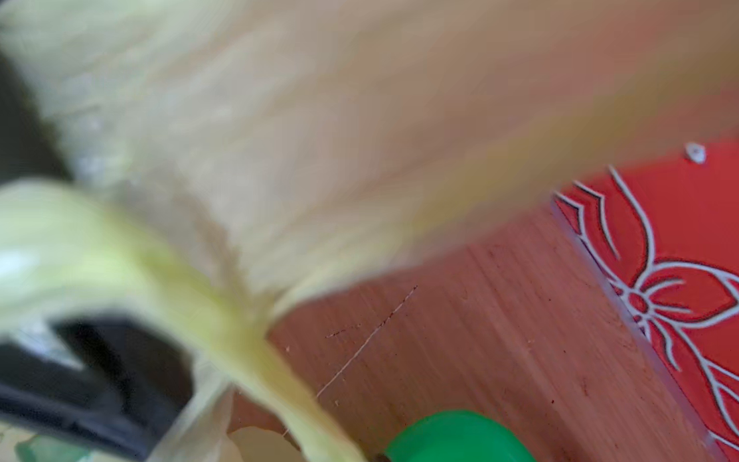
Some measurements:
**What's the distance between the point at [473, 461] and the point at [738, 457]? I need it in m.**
Around 0.395 metres, point to point.

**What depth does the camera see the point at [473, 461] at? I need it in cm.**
The camera is 30.7 centimetres from the point at [473, 461].

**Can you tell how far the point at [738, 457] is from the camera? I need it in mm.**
495 millimetres or so.

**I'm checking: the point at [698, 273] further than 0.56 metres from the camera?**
No.

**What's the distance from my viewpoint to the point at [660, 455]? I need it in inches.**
The point at [660, 455] sits about 17.5 inches away.

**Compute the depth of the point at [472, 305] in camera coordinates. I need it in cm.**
42.0 centimetres, roughly.

